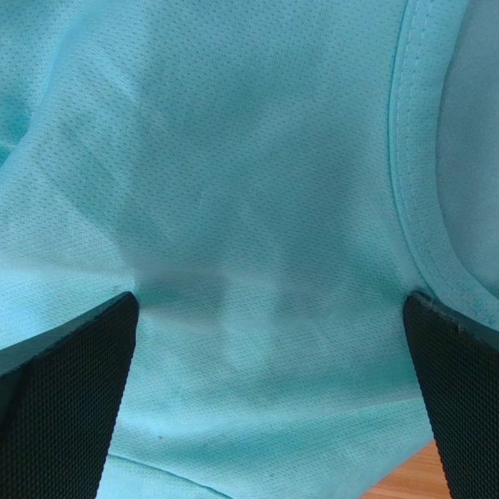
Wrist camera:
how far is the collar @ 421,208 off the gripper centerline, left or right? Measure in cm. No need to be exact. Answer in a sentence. The off-center distance of the collar @ 421,208 from the gripper centerline is 4 centimetres to the right.
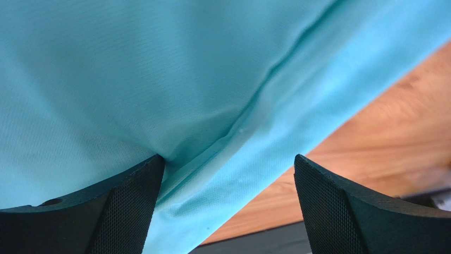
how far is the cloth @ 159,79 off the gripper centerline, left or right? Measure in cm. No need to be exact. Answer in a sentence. The off-center distance of the cloth @ 159,79 from the gripper centerline is 3 centimetres to the left.
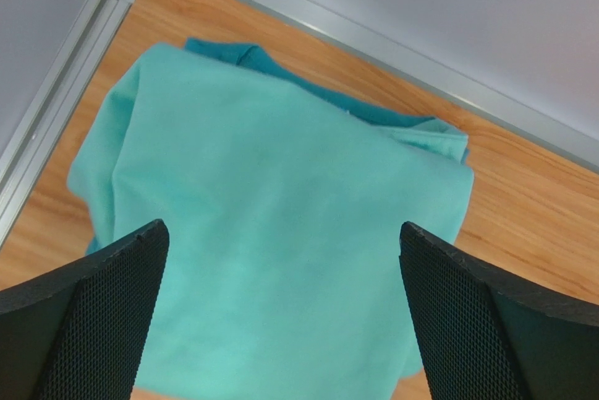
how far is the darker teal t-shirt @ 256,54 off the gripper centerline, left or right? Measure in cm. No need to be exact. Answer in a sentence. The off-center distance of the darker teal t-shirt @ 256,54 from the gripper centerline is 2 centimetres to the left.
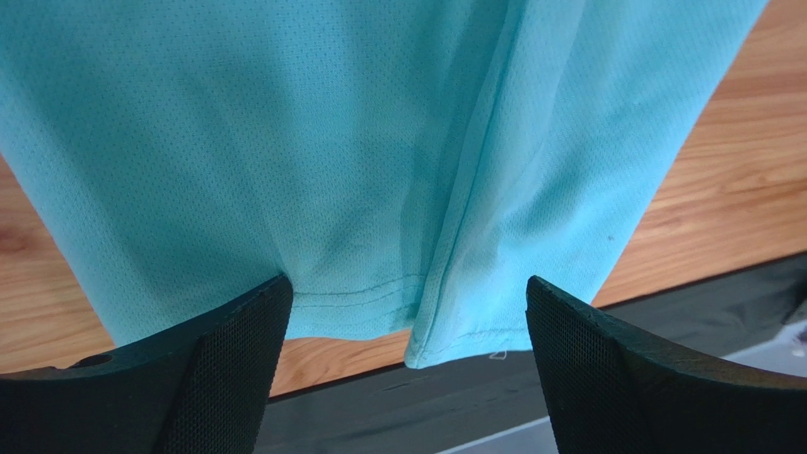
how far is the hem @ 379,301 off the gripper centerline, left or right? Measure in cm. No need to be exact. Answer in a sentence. The off-center distance of the hem @ 379,301 from the gripper centerline is 1 centimetre to the left.
